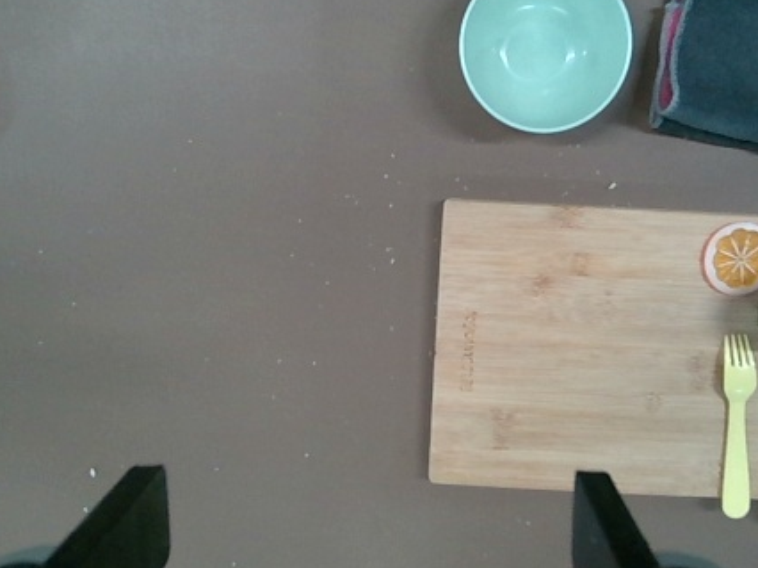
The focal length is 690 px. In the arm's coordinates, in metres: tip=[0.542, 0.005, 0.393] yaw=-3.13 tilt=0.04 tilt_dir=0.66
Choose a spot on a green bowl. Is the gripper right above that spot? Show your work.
Green bowl: at (547, 27)
Where the gripper would land: (418, 242)
Error right in the picture ~ 0.096 m
Error up in the picture ~ 0.163 m
Picture right, in the arm's axes = (cos(yaw), sin(yaw)) = (cos(-3.13), sin(-3.13)) = (-1.000, -0.012)
Picture up, in the arm's axes = (-sin(yaw), cos(yaw)) = (0.012, -1.000)
Move = error right * picture right + error up * picture up = 0.096 * (-1.000, -0.012) + 0.163 * (0.012, -1.000) = (-0.094, -0.164) m
Goal = tip + move = (0.542, 0.005) + (-0.094, -0.164) = (0.448, -0.159) m
Distance to move = sqrt((-0.094)**2 + (-0.164)**2) = 0.189 m
Lined up (within 0.02 m)? 0.189 >= 0.02, so no
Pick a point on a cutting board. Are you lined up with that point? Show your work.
Cutting board: at (582, 321)
Where the gripper would land: (418, 242)
Error right in the picture ~ 0.129 m
Error up in the picture ~ -0.063 m
Picture right, in the arm's axes = (cos(yaw), sin(yaw)) = (cos(-3.13), sin(-3.13)) = (-1.000, -0.012)
Picture up, in the arm's axes = (-sin(yaw), cos(yaw)) = (0.012, -1.000)
Move = error right * picture right + error up * picture up = 0.129 * (-1.000, -0.012) + (-0.063) * (0.012, -1.000) = (-0.130, 0.061) m
Goal = tip + move = (0.542, 0.005) + (-0.130, 0.061) = (0.412, 0.066) m
Distance to move = sqrt((-0.130)**2 + 0.061**2) = 0.144 m
Lined up (within 0.02 m)? 0.144 >= 0.02, so no
